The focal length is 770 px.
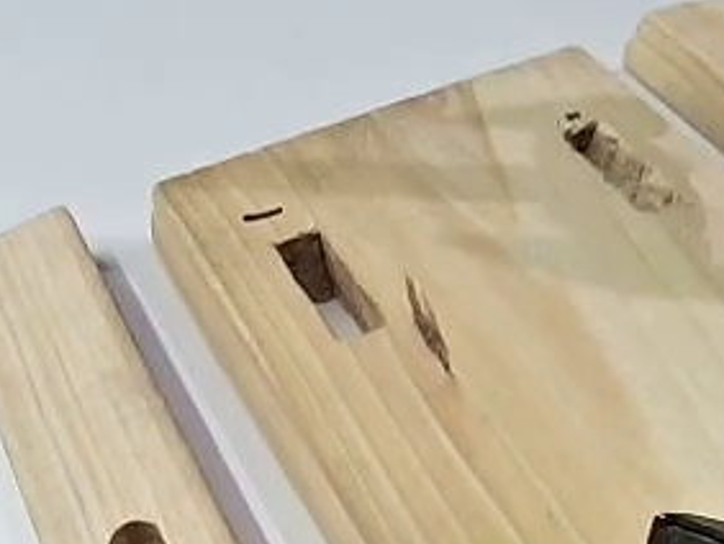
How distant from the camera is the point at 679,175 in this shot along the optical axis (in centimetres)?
22.4

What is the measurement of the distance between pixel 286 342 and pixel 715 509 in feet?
0.32

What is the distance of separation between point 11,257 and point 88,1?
0.502ft

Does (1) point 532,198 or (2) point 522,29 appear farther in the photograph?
(2) point 522,29

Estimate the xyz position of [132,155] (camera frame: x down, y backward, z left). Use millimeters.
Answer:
(-36, -258, 73)

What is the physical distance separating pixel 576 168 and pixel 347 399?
0.10m

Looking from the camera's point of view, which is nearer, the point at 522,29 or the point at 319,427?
the point at 319,427

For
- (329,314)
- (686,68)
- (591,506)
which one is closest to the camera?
(591,506)

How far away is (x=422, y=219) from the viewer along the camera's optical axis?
208 millimetres

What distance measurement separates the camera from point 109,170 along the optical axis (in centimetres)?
25.2

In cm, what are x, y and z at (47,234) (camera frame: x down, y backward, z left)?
(-0.9, -20.2, 8.0)

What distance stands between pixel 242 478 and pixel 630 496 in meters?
0.09

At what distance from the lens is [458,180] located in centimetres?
21.8

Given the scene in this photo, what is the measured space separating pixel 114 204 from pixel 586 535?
16.8 cm

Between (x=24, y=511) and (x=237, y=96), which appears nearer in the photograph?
(x=24, y=511)

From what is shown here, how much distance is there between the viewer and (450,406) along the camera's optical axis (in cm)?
16.8

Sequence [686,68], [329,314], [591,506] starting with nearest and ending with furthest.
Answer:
[591,506] → [329,314] → [686,68]

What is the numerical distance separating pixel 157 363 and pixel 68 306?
1.09 inches

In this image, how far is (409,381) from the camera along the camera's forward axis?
0.566ft

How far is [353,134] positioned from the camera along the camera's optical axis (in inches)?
9.04

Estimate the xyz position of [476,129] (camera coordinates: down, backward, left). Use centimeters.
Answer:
(-3.7, -23.4, -3.1)

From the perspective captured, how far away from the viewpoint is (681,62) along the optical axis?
0.909 feet

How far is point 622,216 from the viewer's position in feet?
0.69
